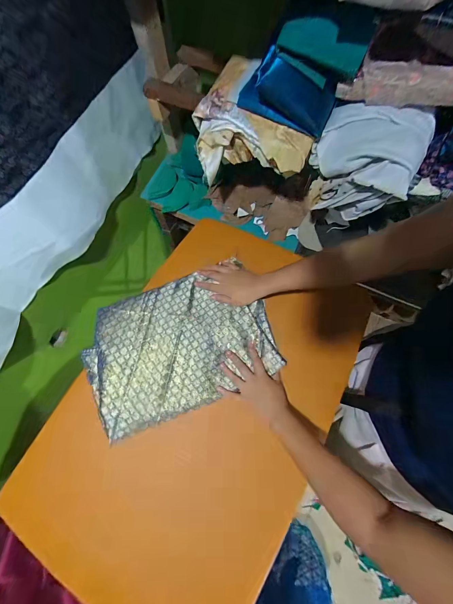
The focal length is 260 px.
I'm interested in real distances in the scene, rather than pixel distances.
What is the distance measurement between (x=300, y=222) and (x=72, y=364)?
37.99 inches

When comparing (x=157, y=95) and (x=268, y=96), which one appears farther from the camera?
(x=157, y=95)

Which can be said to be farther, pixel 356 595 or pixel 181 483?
pixel 356 595

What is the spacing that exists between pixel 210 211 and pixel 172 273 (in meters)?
0.231

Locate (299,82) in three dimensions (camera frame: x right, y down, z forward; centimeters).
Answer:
(11.9, -36.1, 43.5)

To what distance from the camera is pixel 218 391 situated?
0.514 meters

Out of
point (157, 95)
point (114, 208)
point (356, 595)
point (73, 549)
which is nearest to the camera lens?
point (73, 549)

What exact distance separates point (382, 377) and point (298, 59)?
0.526 meters

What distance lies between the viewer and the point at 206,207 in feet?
2.652

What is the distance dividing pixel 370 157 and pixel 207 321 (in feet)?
1.378

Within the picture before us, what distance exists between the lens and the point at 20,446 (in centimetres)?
99.6

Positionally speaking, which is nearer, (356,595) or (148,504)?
(148,504)

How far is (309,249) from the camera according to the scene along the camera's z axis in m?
0.748

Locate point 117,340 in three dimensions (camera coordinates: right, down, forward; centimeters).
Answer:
(-22.1, 7.8, 53.5)

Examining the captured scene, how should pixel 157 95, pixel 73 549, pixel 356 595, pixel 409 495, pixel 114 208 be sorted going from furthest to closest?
pixel 356 595
pixel 114 208
pixel 157 95
pixel 73 549
pixel 409 495

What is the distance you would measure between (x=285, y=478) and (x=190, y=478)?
24.1cm

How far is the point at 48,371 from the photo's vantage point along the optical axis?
38.10 inches

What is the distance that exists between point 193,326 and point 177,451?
37.8cm

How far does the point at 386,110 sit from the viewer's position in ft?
1.426

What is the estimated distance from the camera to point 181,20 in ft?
1.968

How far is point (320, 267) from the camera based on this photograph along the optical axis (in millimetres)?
454

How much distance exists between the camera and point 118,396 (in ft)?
1.590

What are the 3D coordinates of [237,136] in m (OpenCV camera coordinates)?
(0.022, -0.339, 0.542)
